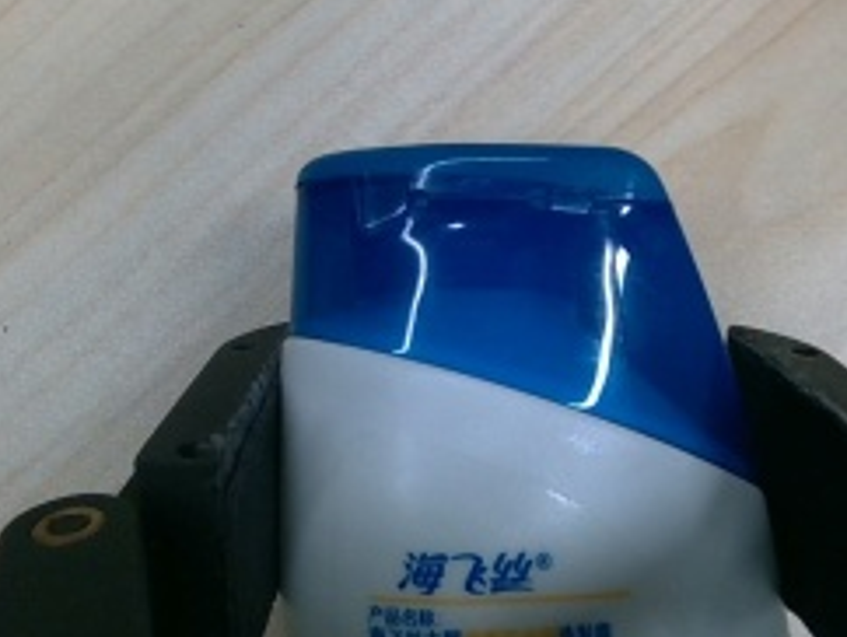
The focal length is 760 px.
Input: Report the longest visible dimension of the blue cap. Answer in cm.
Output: 4.0 centimeters
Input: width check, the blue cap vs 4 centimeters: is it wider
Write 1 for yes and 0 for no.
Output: 0
